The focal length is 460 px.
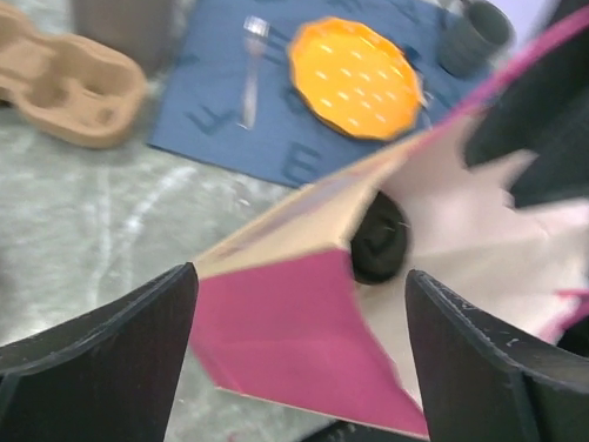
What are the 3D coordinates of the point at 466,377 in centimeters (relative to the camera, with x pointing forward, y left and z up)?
(8.9, -3.4, -3.1)

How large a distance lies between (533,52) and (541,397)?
0.161 metres

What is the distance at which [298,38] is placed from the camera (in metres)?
0.624

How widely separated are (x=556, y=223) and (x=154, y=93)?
1.458 ft

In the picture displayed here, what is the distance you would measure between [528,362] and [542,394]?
0.054 ft

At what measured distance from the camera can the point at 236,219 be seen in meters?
0.521

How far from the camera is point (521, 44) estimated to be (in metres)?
0.843

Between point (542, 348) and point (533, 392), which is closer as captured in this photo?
point (533, 392)

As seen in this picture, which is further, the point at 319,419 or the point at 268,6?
the point at 268,6

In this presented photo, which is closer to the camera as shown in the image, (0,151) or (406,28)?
(0,151)

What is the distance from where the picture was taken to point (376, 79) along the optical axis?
66.2cm

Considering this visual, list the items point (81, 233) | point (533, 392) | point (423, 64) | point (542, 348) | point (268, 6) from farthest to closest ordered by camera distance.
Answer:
point (423, 64) → point (268, 6) → point (81, 233) → point (542, 348) → point (533, 392)

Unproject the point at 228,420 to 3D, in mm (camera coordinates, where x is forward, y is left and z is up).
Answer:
(443, 63, -192)

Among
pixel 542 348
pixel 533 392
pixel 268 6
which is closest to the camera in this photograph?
pixel 533 392

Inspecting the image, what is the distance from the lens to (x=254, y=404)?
1.495 feet

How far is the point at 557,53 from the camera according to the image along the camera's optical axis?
17.5cm

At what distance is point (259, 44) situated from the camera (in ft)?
2.019

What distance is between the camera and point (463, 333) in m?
0.090

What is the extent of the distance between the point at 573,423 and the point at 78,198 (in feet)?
1.613

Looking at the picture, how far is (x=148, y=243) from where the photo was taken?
0.479m

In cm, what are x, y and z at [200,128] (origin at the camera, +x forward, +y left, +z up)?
(53.9, 10.8, 10.7)

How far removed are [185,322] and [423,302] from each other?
0.071 metres

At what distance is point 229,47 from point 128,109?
19.5 cm
